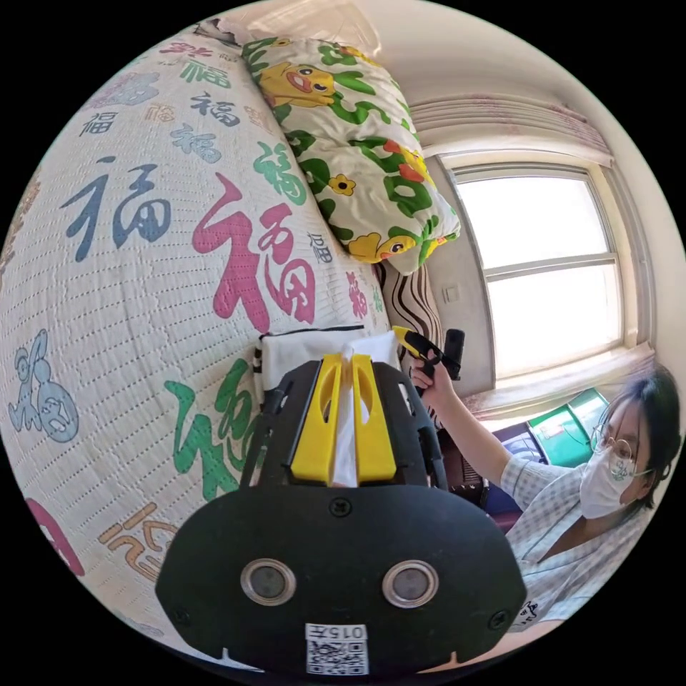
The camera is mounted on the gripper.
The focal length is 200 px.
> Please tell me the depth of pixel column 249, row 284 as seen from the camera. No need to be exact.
Approximately 21 cm.
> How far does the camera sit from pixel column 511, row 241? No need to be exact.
Approximately 108 cm.
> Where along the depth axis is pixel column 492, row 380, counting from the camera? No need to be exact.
Approximately 120 cm.
